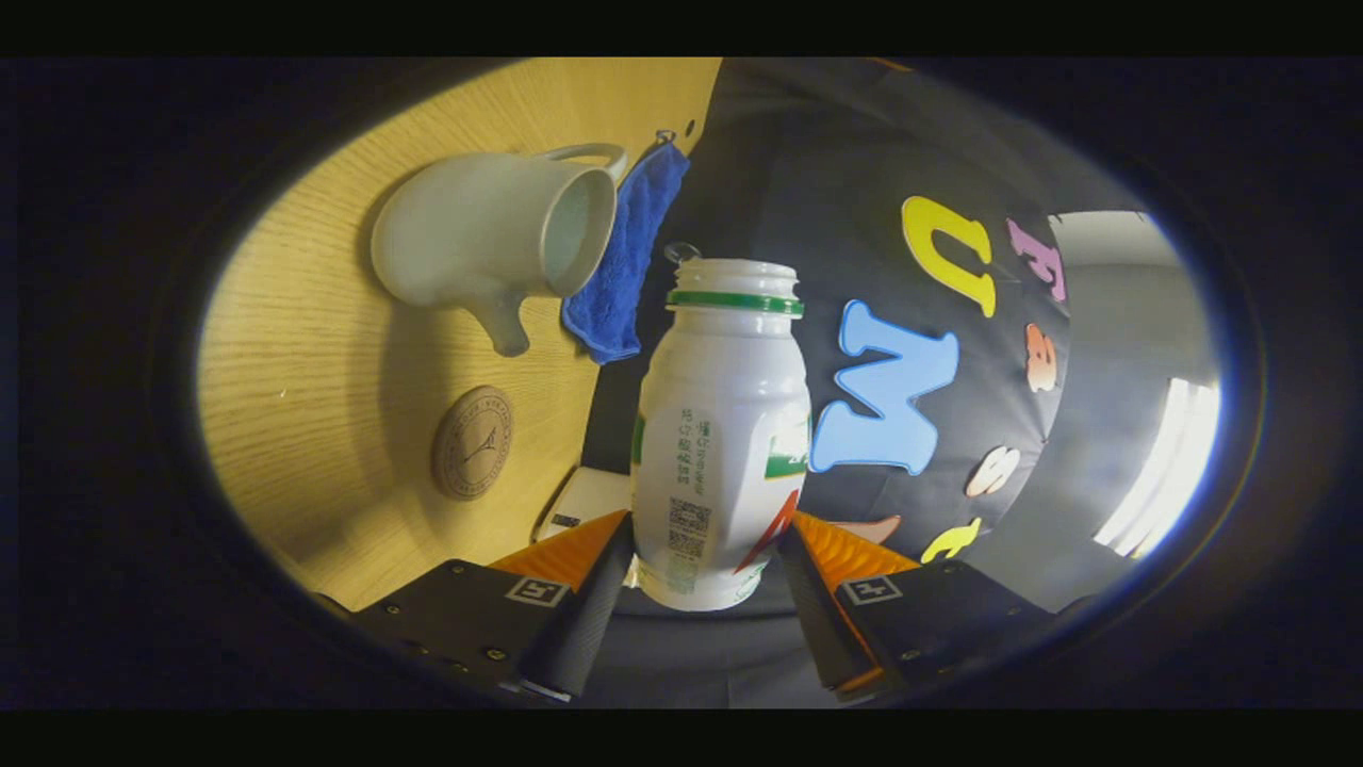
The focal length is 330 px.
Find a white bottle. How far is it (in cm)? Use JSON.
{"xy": [721, 427], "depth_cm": 8.7}
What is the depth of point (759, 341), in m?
0.089
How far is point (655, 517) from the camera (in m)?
0.108
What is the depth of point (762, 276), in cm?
8.4
